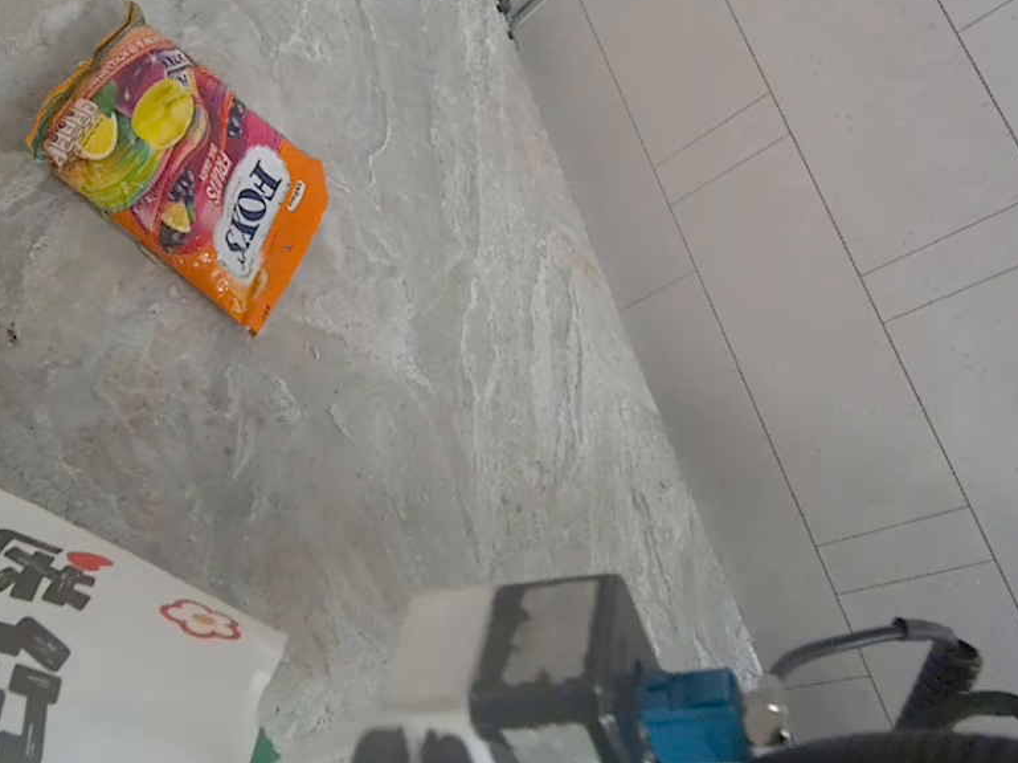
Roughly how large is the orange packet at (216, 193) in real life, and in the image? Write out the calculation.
Physical span ~ 16.5 cm
Endpoints: (74, 70), (299, 264)
Span in the image = sqrt((299 - 74)**2 + (264 - 70)**2) = 297 px
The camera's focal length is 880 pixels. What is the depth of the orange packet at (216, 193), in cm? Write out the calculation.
Distance from the camera = focal length * physical span / span in the image = 880 * 16.5 / 297 = 48.9 cm
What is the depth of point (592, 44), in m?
0.898
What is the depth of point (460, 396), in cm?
60.5
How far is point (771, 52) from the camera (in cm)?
76.9
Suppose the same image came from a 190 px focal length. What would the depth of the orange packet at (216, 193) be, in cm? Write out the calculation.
Distance from the camera = focal length * physical span / span in the image = 190 * 16.5 / 297 = 10.6 cm
